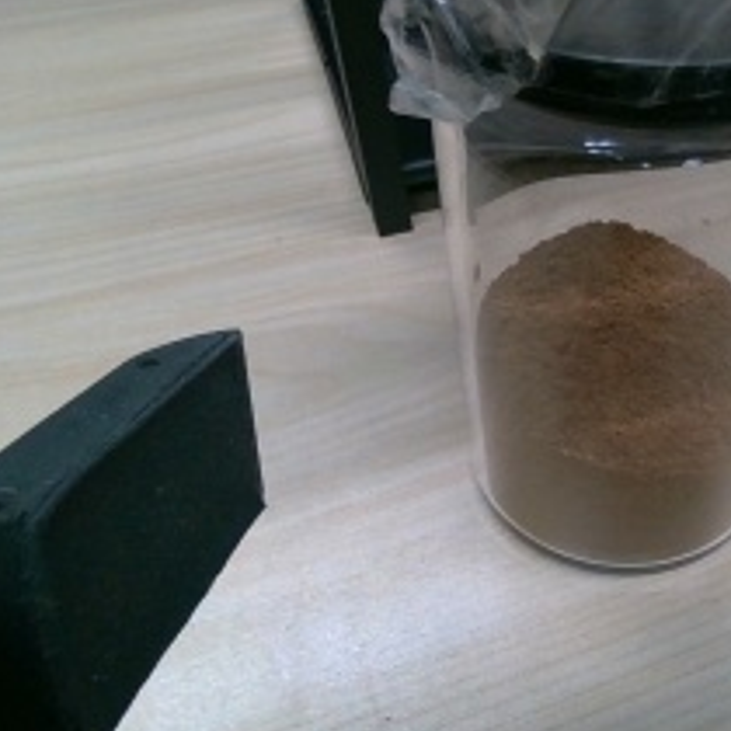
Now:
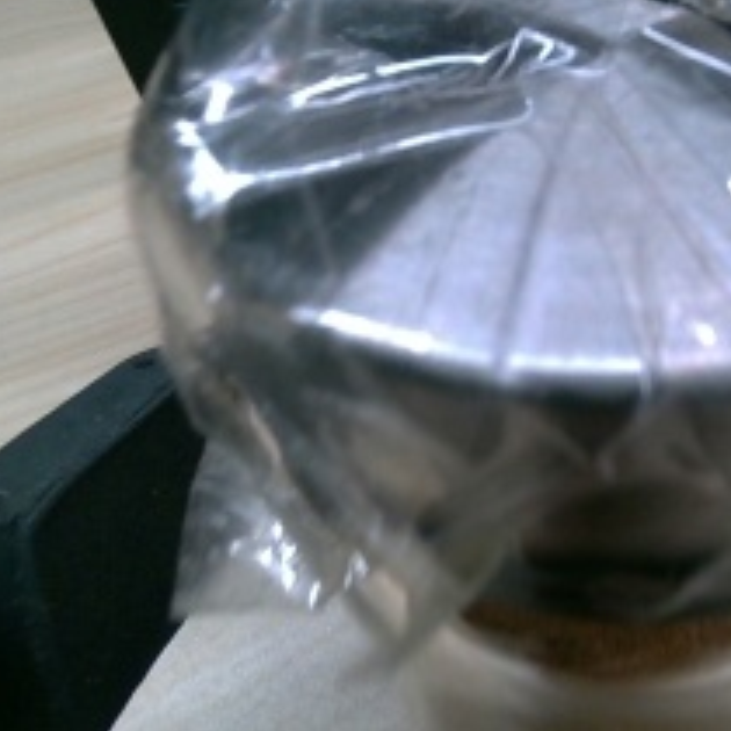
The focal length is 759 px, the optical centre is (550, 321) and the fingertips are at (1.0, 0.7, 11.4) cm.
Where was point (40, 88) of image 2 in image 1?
[207, 36]
